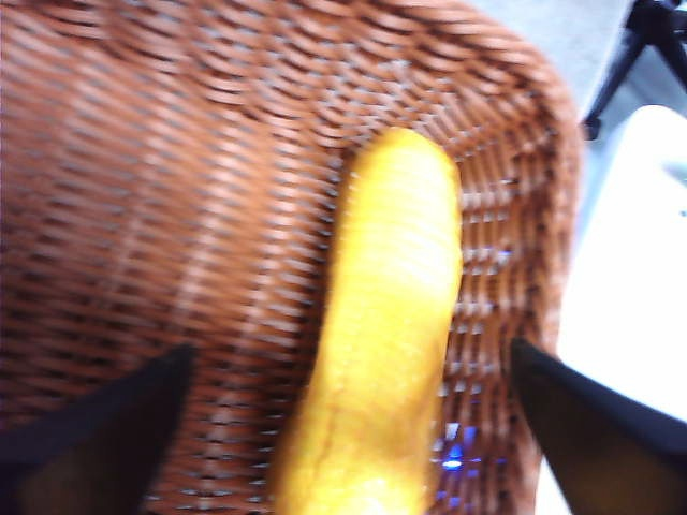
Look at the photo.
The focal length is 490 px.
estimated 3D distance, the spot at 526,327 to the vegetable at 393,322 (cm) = 4.1
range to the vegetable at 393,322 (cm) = 13.0
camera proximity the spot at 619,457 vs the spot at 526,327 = spot at 619,457
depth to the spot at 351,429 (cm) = 12.1
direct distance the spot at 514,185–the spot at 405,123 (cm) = 4.0
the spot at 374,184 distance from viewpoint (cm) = 14.7
